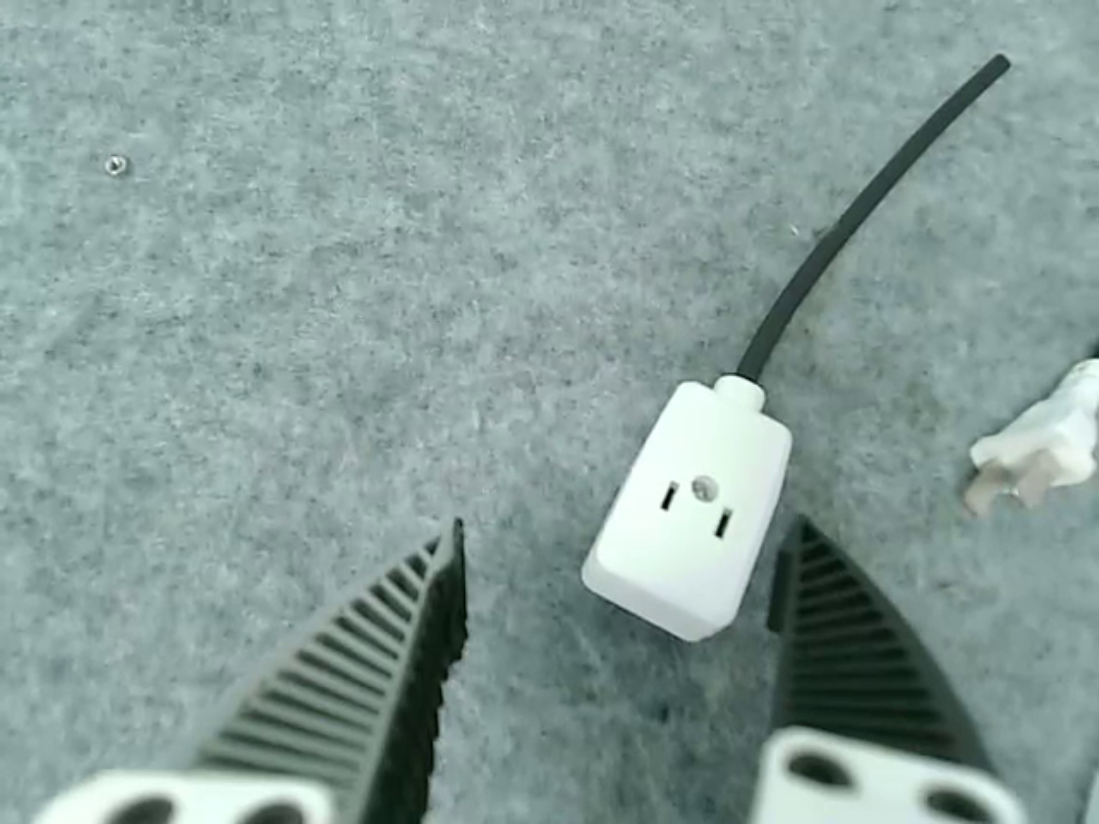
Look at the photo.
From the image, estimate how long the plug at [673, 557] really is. 0.057 metres
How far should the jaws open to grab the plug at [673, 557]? 0.029 metres
